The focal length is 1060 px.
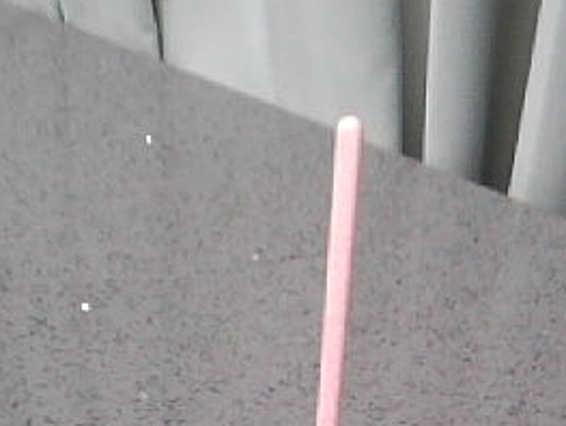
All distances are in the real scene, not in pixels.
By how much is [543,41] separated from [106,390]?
0.304 meters

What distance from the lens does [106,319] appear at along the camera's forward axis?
0.546m

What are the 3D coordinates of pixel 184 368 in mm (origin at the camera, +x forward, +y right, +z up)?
(516, -48, -76)

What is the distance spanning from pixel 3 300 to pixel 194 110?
0.214 metres

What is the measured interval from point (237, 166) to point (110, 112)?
10.5 centimetres

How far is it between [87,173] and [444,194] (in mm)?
217

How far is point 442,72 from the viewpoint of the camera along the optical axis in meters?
0.639

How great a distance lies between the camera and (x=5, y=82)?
748 mm

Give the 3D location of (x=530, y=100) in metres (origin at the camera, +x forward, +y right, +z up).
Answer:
(0.618, 0.145, 0.066)

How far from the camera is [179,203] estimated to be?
63.4cm

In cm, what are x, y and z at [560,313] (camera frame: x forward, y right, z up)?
(54.9, 14.7, -5.3)

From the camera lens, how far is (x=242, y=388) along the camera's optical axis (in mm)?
504

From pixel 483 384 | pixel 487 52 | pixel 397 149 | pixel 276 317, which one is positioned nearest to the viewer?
pixel 483 384

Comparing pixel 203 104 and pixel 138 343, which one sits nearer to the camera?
pixel 138 343

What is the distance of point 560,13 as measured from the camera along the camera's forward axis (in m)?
0.577

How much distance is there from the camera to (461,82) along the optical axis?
2.095 ft

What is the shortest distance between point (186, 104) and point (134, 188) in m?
0.103

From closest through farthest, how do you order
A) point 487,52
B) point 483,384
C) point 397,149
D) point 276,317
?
point 483,384
point 276,317
point 487,52
point 397,149

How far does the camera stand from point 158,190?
64.4 centimetres

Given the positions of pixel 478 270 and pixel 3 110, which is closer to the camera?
pixel 478 270

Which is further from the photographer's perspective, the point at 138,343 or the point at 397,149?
the point at 397,149

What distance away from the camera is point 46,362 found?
0.520m

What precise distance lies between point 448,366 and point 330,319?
0.721 feet
